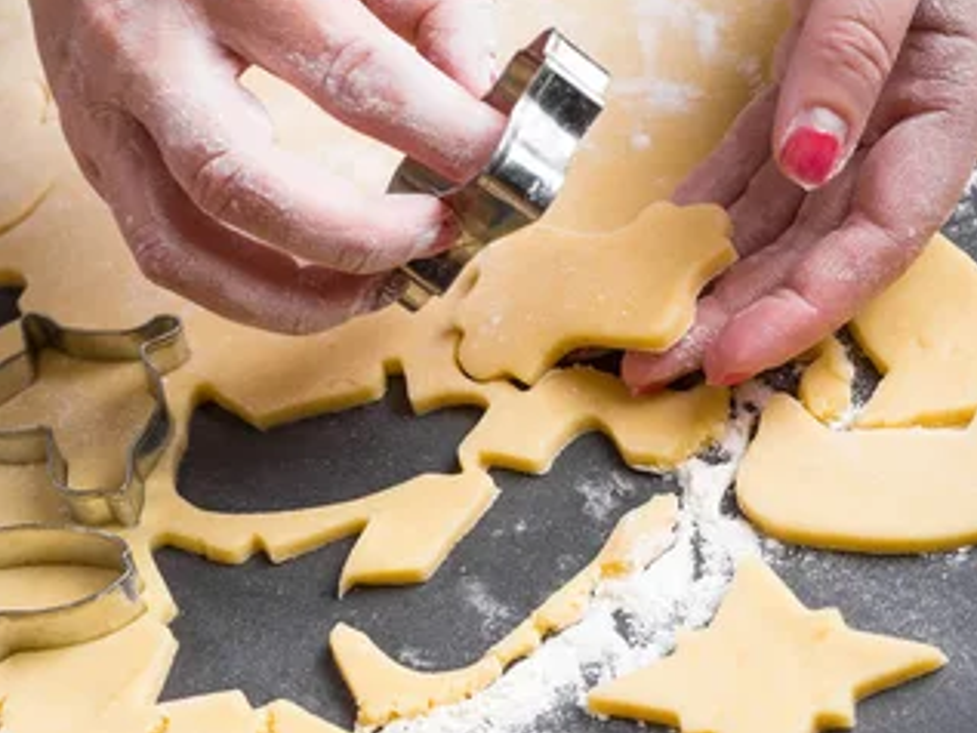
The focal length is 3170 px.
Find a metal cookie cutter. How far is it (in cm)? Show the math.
Position in the image: (519, 158)
Edges: (411, 306), (584, 53)
Size in the image = √((584 - 411)² + (306 - 53)²) = 306 px
Physical size ≈ 5.6 cm
Distance = focal length · physical size / size in the image = 3170 · 5.6 / 306 = 58.0 cm
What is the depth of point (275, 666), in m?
0.611
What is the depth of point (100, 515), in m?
0.630
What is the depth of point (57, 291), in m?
0.680
